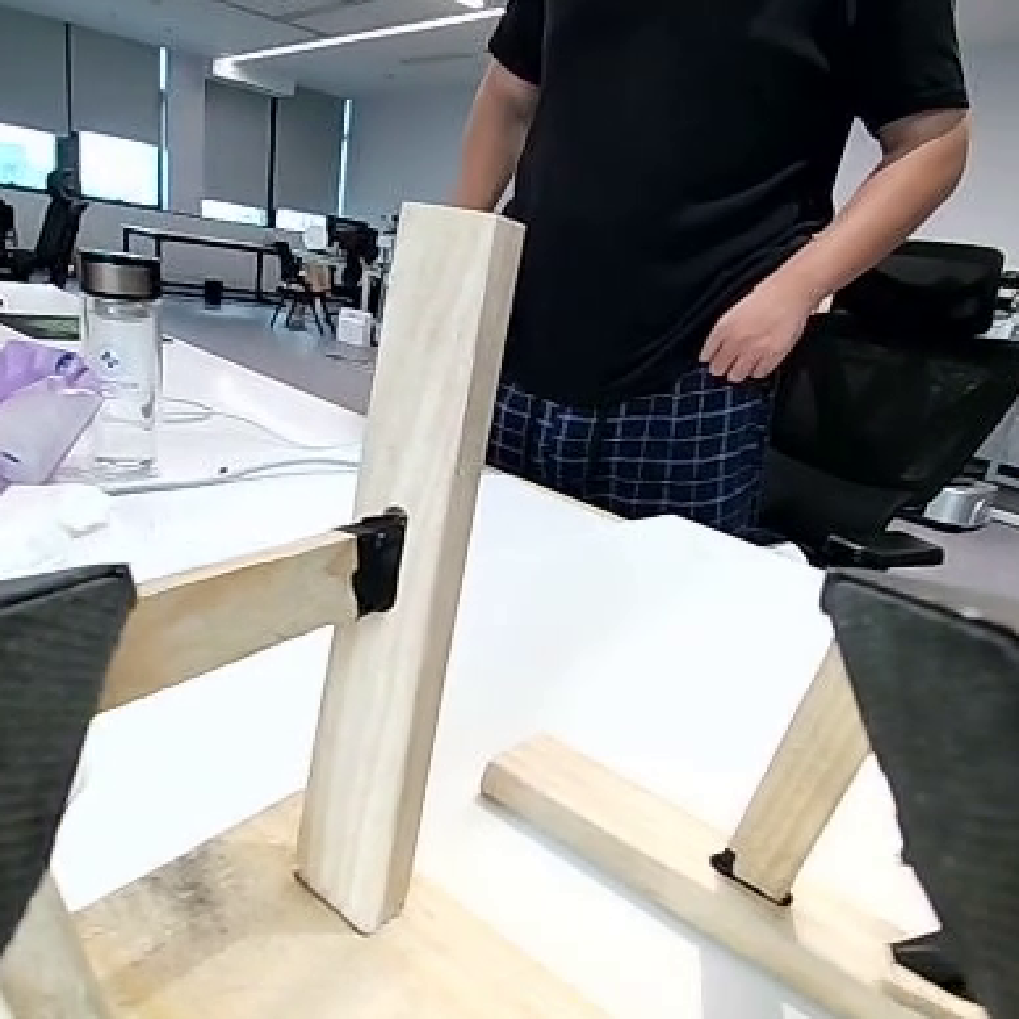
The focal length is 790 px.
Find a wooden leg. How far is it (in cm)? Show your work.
Pixel: (455, 274)
Opposite edges: (345, 917), (465, 210)
Apparent size = √((465 − 345)² + (917 − 210)²) = 717 px
Physical size ≈ 21.6 cm
Distance = focal length × physical size / apparent size = 790 × 21.6 / 717 = 23.8 cm
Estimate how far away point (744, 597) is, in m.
0.606
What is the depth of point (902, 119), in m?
0.775
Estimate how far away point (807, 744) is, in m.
0.256
